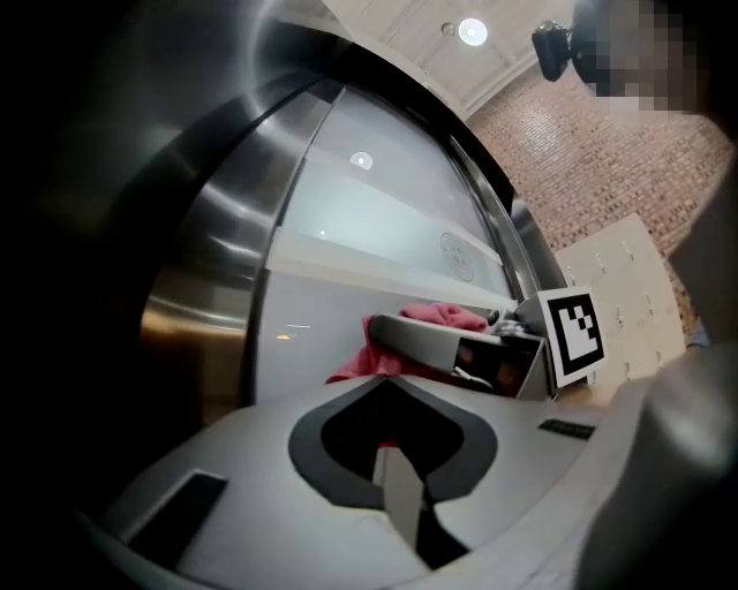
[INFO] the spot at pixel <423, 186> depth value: 16.9 inches
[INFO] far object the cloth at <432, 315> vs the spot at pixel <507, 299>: the spot at pixel <507, 299>
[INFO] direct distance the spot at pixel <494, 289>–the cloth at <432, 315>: 17.2 inches
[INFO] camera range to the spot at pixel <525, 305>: 4.8 inches
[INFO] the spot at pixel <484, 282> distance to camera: 17.2 inches
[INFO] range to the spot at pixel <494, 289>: 18.1 inches
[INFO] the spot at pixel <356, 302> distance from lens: 7.6 inches
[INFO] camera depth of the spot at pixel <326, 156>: 9.7 inches
